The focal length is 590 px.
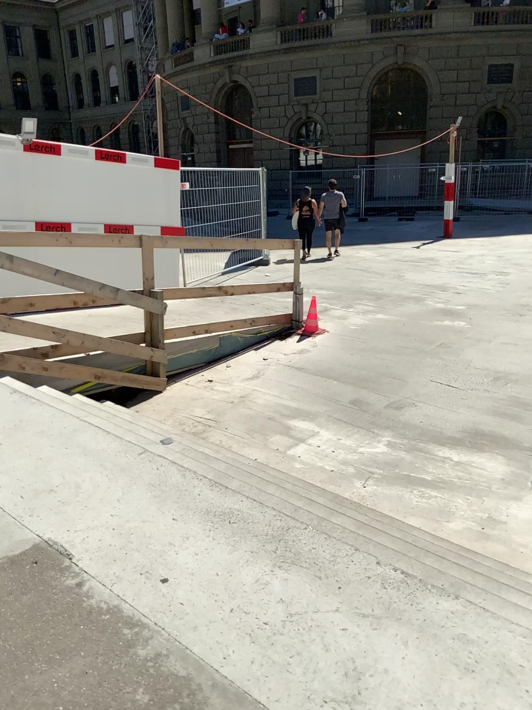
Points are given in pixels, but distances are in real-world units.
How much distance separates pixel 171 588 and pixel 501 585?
1201mm

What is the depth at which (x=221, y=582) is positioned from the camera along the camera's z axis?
199cm

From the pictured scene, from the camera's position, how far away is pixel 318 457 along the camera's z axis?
4730 mm

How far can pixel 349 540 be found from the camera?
2.57 m

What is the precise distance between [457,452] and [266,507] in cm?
259

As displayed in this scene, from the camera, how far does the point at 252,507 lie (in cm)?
240

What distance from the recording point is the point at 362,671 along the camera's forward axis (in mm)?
1632

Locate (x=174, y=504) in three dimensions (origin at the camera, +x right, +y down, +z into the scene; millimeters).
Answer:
(-382, 626, 2434)

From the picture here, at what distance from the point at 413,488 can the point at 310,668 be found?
2623mm

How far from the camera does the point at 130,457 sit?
2.85 metres

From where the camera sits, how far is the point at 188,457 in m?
2.93

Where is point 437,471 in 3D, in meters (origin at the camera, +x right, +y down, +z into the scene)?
(1.25, 0.86, 4.30)

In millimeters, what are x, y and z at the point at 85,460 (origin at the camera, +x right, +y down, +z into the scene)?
(-874, 518, 2844)

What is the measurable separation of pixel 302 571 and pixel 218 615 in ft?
1.08

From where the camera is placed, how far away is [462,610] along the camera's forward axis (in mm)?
1830

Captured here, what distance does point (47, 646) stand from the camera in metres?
1.77

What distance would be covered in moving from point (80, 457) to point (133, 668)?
4.51 ft
